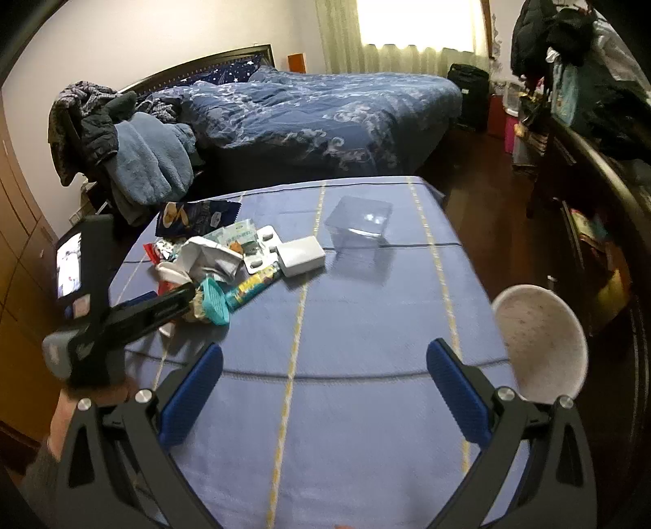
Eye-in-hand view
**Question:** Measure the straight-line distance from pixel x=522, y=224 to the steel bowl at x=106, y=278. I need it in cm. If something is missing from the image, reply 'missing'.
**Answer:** missing

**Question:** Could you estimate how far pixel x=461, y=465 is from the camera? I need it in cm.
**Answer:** 13.6 centimeters

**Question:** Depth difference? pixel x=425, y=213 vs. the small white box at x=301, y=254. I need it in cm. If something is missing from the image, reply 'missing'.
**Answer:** 6.7 centimeters

